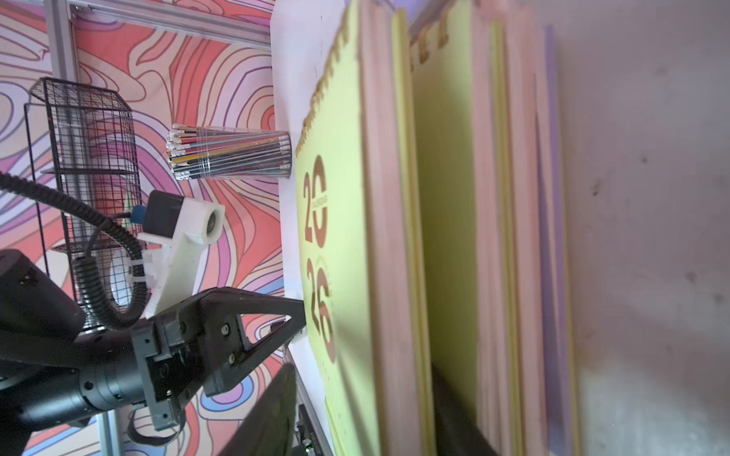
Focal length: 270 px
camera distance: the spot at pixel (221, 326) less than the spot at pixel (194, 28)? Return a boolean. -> true
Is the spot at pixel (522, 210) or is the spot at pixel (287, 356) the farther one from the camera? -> the spot at pixel (287, 356)
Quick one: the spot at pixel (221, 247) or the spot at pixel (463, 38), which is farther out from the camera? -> the spot at pixel (221, 247)
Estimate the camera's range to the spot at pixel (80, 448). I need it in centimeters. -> 55.7cm
